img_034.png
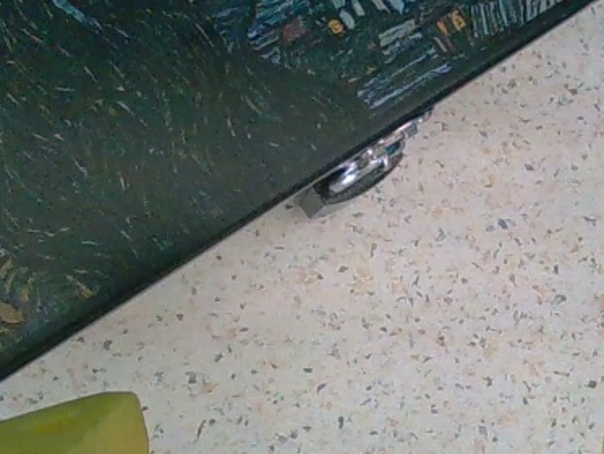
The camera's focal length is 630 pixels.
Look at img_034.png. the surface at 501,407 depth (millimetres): 237
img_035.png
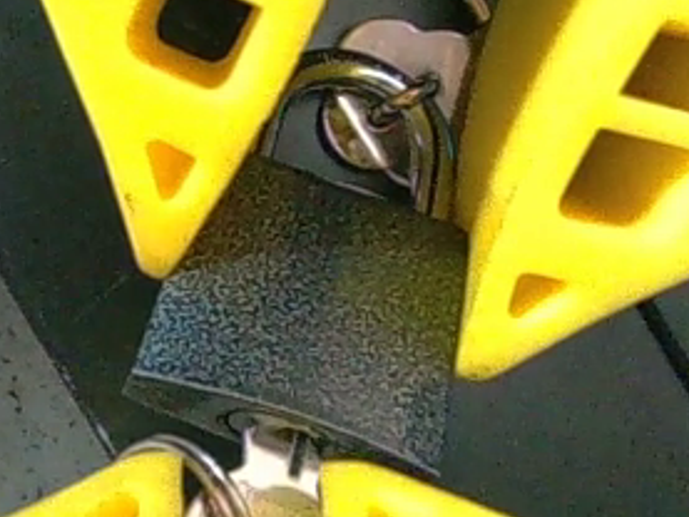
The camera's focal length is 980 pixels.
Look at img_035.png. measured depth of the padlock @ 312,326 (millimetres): 96
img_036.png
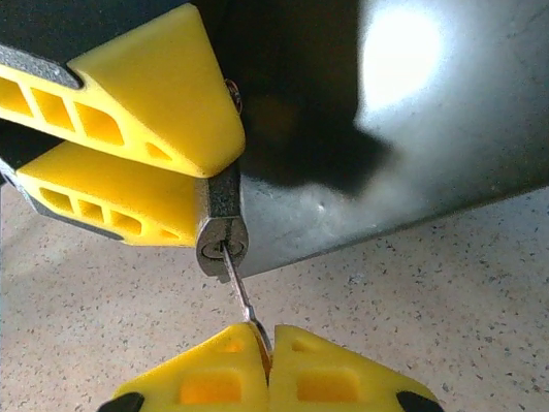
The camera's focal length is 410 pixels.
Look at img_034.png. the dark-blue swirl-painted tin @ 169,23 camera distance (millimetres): 140
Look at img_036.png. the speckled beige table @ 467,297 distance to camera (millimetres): 236
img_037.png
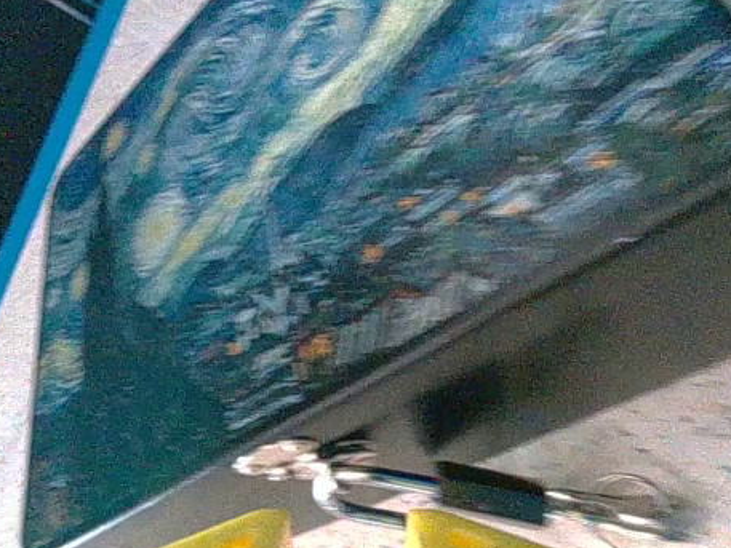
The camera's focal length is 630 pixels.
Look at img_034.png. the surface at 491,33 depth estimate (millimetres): 155
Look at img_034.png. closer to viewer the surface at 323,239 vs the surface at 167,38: surface at 167,38
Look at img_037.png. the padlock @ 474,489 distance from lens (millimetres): 155
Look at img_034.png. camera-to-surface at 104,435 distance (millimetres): 85
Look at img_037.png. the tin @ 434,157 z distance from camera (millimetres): 136
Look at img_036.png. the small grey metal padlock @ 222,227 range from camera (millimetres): 93
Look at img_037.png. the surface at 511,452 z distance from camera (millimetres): 192
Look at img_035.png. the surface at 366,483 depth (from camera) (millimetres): 86
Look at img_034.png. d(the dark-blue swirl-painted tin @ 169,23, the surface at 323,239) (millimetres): 109
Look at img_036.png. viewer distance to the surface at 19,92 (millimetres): 95
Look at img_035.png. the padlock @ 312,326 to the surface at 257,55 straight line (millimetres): 28
